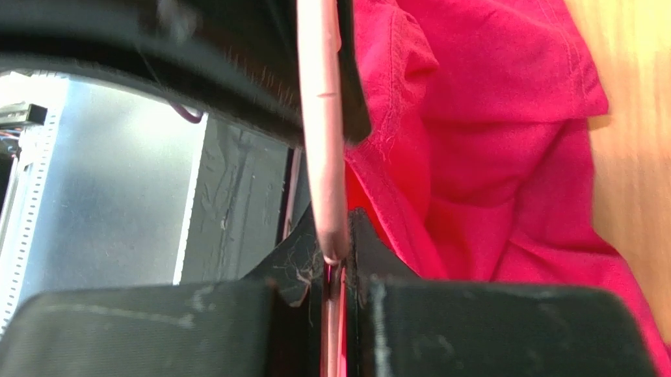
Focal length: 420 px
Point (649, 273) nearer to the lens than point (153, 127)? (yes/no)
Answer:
yes
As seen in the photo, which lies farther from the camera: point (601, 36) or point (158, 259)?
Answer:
Probably point (158, 259).
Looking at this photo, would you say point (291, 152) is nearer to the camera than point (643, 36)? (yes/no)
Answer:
no
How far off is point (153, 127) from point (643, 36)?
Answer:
Close to 494 mm.
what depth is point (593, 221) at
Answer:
Estimated at 259 mm.
